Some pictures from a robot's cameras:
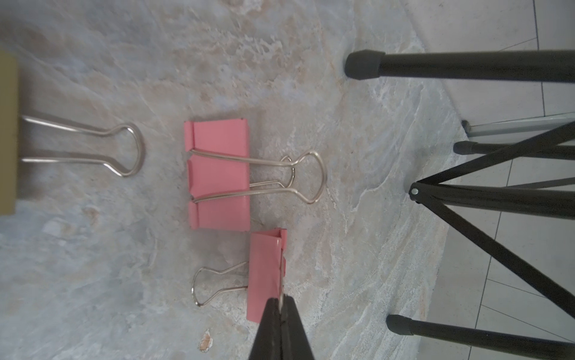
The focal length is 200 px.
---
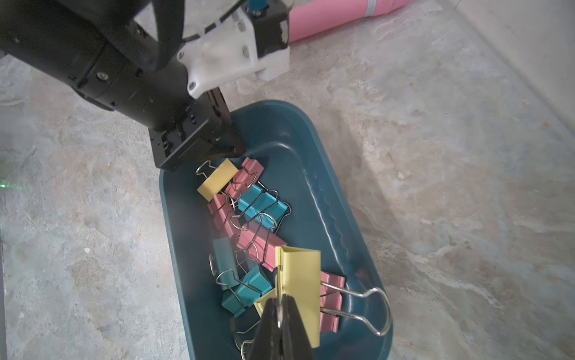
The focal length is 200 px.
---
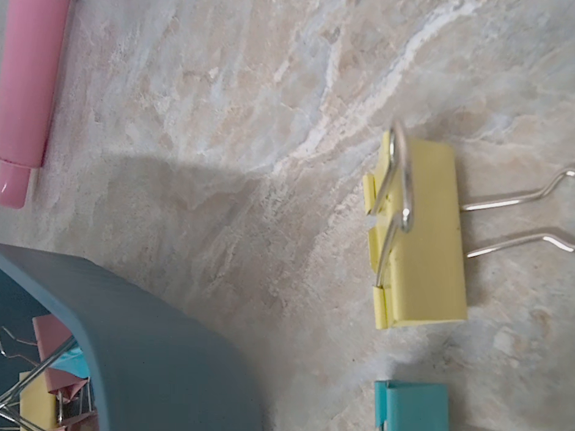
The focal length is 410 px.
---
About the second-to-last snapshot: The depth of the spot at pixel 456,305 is 20.3cm.
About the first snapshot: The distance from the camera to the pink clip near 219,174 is 10.1cm.
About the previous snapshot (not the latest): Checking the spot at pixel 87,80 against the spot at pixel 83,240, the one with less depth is the spot at pixel 87,80.
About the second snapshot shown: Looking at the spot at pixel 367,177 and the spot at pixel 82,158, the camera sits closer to the spot at pixel 367,177.
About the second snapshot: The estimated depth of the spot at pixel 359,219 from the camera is 23.5cm.
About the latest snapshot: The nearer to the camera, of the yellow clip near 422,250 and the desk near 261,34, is the yellow clip.
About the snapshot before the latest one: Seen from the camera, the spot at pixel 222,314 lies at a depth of 21.4cm.
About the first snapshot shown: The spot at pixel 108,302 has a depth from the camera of 9.4cm.
